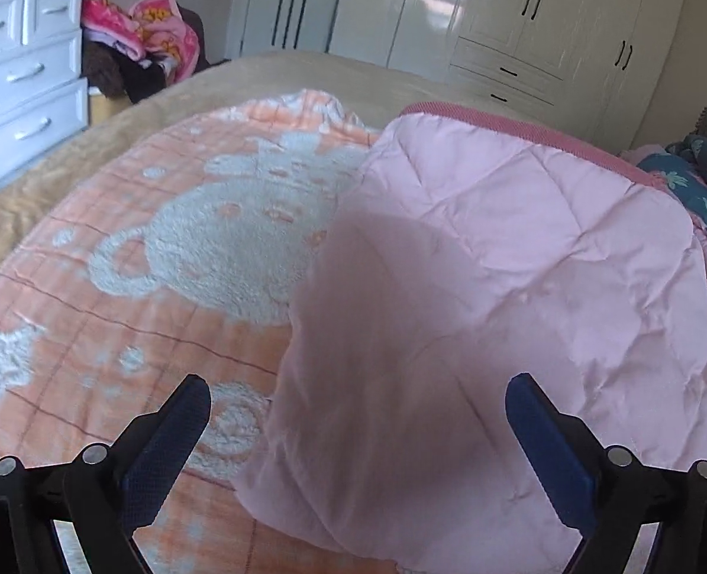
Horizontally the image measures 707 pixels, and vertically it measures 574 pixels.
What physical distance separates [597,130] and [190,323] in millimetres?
2934

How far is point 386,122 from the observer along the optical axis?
666 millimetres

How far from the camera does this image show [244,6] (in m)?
2.269

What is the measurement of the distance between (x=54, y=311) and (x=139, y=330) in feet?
0.239

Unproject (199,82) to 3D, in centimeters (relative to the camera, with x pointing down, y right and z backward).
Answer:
(-43.8, -33.2, -64.3)

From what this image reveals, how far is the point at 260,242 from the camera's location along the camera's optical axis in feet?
1.002

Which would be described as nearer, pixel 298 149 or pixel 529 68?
pixel 298 149

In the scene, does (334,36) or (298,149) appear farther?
(334,36)

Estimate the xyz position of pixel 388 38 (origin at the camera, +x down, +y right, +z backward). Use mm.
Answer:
(-1609, 224, -1954)

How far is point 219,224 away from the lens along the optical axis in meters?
0.306

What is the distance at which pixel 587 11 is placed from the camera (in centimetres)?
152.6

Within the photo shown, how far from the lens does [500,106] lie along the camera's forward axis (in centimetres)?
131.6

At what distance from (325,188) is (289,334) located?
0.210 m

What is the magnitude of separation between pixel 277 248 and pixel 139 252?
4.66 inches

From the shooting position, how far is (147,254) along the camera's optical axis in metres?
0.259

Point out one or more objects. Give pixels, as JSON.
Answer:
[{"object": "pink quilted garment", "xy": [503, 282]}]

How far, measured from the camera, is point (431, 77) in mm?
2100

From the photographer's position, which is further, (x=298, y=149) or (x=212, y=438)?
(x=298, y=149)
